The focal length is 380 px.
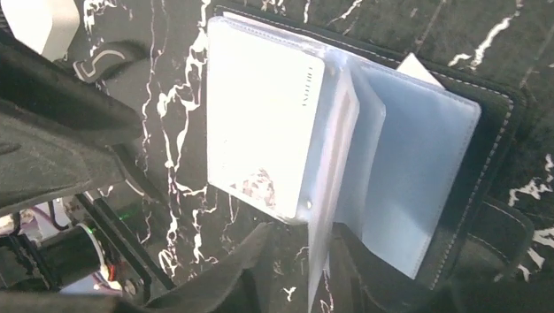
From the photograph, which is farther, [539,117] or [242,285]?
[539,117]

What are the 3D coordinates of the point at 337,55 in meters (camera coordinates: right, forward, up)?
(0.025, 0.159, 0.041)

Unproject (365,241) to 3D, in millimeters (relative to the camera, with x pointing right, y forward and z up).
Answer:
(42, 174, -40)

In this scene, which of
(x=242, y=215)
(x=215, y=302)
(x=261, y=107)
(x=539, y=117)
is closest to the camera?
(x=215, y=302)

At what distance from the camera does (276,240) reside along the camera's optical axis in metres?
0.241

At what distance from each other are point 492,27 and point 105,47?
0.265 meters

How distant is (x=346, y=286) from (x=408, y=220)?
79mm

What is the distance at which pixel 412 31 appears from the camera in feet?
0.468

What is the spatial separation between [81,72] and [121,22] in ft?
0.250

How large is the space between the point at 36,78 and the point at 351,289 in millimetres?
158

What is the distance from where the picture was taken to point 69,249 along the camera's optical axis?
44.7 cm

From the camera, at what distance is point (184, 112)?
269 mm

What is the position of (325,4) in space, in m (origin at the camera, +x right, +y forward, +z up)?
(0.021, 0.166, 0.064)

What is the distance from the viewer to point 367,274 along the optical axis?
0.282 feet

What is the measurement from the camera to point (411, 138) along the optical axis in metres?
0.143

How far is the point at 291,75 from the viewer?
16.7 cm

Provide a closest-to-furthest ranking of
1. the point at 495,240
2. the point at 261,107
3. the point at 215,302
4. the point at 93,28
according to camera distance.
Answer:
the point at 215,302 < the point at 495,240 < the point at 261,107 < the point at 93,28

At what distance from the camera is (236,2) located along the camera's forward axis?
0.664 feet

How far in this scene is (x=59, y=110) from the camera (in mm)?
176

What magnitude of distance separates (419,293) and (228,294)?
3.8 centimetres

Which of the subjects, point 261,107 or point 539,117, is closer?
point 539,117

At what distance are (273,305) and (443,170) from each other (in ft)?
0.578

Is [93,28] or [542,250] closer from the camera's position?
[542,250]
